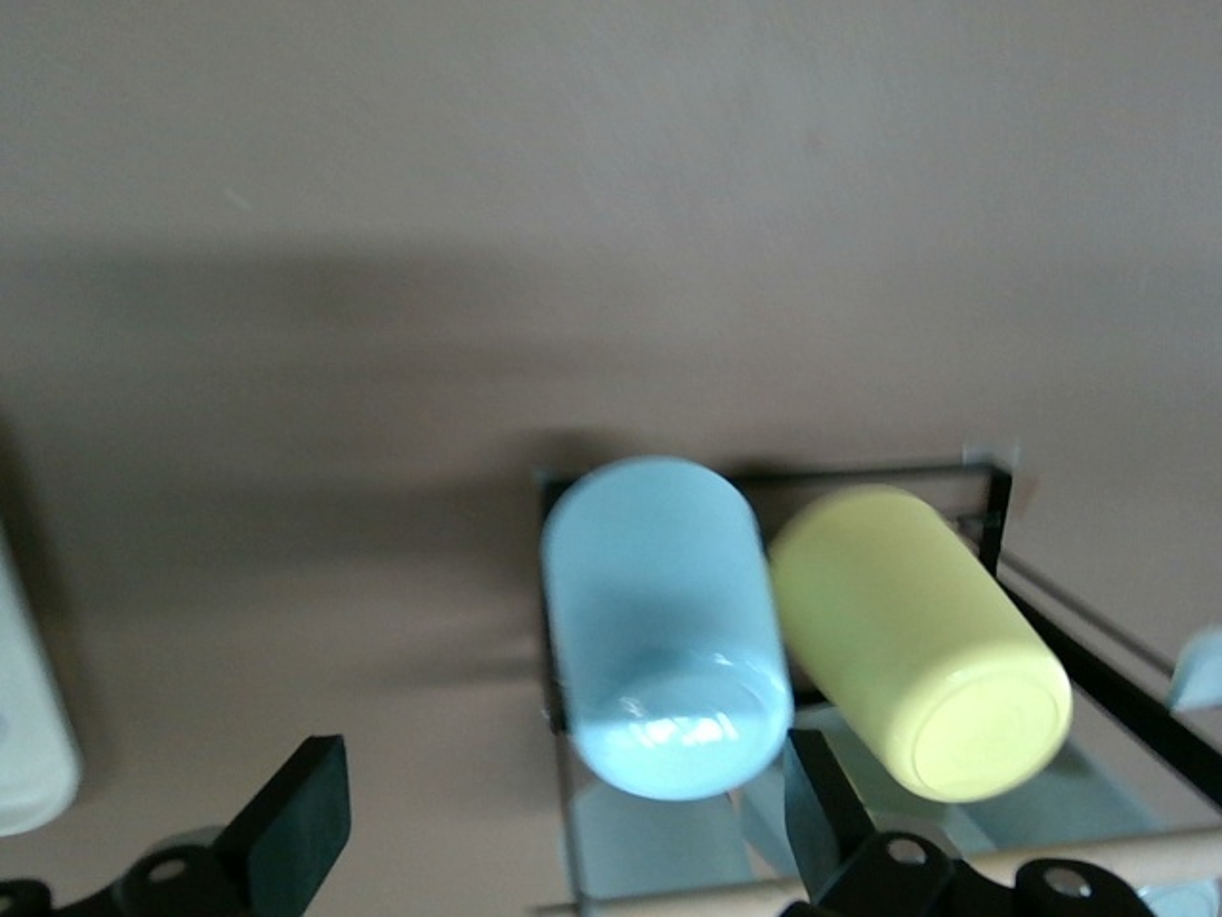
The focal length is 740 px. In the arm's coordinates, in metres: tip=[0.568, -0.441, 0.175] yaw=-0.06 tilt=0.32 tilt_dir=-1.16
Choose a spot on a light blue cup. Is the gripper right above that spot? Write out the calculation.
Light blue cup: at (657, 621)
Where the gripper would land: (545, 563)
Offset right in the picture ≈ 0.028 m
Offset up in the picture ≈ 0.005 m (as if seen from straight overhead; perspective puts the point's pixel below the landing spot)
Picture right, in the arm's axes = (cos(yaw), sin(yaw)) = (cos(-0.06), sin(-0.06)) = (0.998, -0.060)
Picture up, in the arm's axes = (-sin(yaw), cos(yaw)) = (0.060, 0.998)
Move = offset right × picture right + offset up × picture up = 0.028 × (0.998, -0.060) + 0.005 × (0.060, 0.998) = (0.028, 0.003) m
Target = tip + move = (0.568, -0.441) + (0.028, 0.003) = (0.596, -0.438) m
Distance to move = √(0.028² + 0.003²) = 0.028 m
Lined up (within 0.02 m)? 0.028 ≥ 0.02, so no
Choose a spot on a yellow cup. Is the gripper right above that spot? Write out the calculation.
Yellow cup: at (915, 642)
Where the gripper would land: (545, 563)
Offset right in the picture ≈ 0.104 m
Offset up in the picture ≈ -0.010 m
Picture right, in the arm's axes = (cos(yaw), sin(yaw)) = (cos(-0.06), sin(-0.06)) = (0.998, -0.060)
Picture up, in the arm's axes = (-sin(yaw), cos(yaw)) = (0.060, 0.998)
Move = offset right × picture right + offset up × picture up = 0.104 × (0.998, -0.060) + (-0.010) × (0.060, 0.998) = (0.103, -0.016) m
Target = tip + move = (0.568, -0.441) + (0.103, -0.016) = (0.671, -0.457) m
Distance to move = √(0.103² + (-0.016)²) = 0.104 m
Lined up (within 0.02 m)? 0.104 ≥ 0.02, so no
